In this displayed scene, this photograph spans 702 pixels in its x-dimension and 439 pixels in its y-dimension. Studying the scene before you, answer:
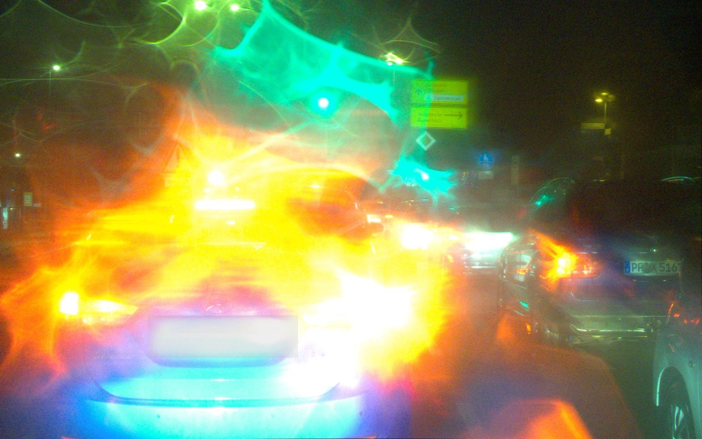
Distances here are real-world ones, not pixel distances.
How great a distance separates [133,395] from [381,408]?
1.08 meters

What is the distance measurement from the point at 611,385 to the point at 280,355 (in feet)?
18.6

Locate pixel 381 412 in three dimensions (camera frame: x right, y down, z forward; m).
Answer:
(0.14, 0.85, 5.46)

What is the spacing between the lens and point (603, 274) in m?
10.6

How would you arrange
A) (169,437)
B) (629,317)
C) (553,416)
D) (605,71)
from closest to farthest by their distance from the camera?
1. (169,437)
2. (553,416)
3. (629,317)
4. (605,71)

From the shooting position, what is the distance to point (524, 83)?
45550 mm

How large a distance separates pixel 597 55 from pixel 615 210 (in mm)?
39161

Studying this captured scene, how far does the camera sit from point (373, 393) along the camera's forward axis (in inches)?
216

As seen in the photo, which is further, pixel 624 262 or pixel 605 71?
pixel 605 71

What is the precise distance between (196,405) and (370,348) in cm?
80

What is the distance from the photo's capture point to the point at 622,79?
47.4 metres

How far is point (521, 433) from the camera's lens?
813cm

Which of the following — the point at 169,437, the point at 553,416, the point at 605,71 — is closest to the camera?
the point at 169,437

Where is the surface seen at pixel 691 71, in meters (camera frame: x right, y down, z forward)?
(10.24, -4.25, 37.47)

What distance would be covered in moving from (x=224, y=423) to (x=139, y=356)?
483 mm

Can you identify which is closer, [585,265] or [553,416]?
[553,416]

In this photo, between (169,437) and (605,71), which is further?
(605,71)

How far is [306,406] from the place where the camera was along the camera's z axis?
5.44m

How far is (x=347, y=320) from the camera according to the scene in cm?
556

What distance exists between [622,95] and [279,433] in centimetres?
4332

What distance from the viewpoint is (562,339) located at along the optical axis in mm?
10710

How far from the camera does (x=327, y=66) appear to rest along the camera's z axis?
49.5m

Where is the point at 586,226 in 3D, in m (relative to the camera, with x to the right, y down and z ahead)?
(2.01, 0.10, 10.63)
